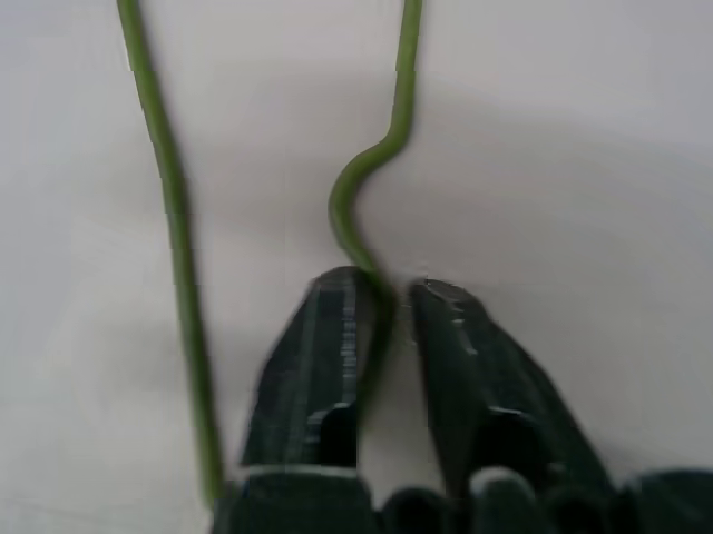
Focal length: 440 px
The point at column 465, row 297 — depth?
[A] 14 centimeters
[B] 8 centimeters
[B] 8 centimeters
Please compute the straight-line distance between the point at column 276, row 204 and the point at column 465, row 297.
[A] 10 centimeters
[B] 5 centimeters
[B] 5 centimeters
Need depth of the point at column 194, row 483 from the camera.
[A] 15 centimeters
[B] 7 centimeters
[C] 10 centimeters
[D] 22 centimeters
[C] 10 centimeters
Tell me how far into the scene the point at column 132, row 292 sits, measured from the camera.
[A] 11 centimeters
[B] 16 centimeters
[A] 11 centimeters
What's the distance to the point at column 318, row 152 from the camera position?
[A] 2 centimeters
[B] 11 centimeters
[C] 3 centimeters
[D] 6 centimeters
[B] 11 centimeters
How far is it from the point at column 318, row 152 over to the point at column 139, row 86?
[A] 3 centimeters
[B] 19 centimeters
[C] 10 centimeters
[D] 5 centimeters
[D] 5 centimeters
